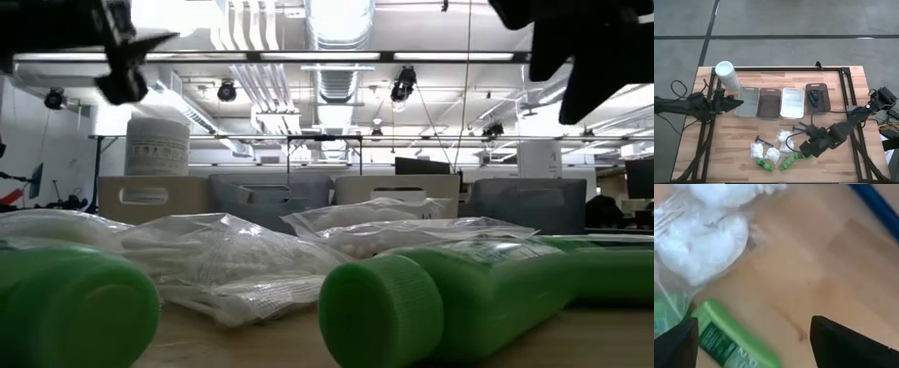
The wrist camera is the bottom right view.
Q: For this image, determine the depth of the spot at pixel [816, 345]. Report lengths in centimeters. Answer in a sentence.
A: It's about 10.3 cm away.
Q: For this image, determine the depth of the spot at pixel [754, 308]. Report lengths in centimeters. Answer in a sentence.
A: It's about 21.9 cm away.
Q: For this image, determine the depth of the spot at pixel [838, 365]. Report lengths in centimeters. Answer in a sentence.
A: It's about 8.7 cm away.
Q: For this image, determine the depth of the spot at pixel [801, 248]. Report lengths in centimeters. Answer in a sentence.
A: It's about 21.2 cm away.
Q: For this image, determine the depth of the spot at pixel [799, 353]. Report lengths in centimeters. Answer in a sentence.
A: It's about 21.3 cm away.
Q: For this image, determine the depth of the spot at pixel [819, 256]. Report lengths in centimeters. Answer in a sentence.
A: It's about 21.0 cm away.
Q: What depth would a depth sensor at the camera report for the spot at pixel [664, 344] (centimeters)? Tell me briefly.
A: 7.4 cm from the camera.
